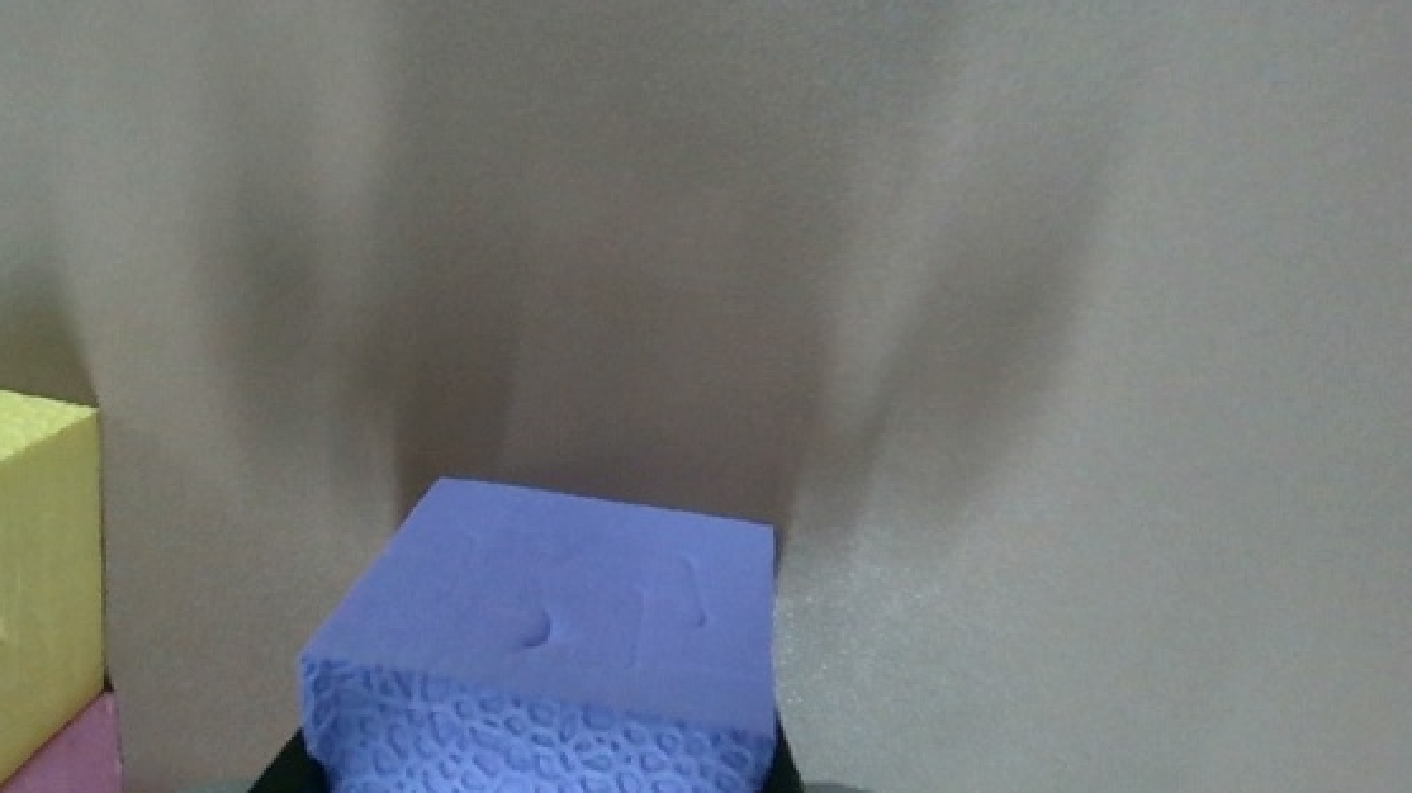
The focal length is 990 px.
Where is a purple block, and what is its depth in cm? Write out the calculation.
Position in the image: (541, 687)
Endpoints: (308, 735), (771, 735)
Size in the image = 771 - 308 = 463 px
Physical size: about 6.0 cm
Distance = focal length * physical size / size in the image = 990 * 6.0 / 463 = 12.8 cm
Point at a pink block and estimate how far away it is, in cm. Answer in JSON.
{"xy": [69, 789], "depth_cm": 19.2}
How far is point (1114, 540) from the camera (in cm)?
16.3
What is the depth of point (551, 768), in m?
0.126
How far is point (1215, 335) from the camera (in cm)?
15.1
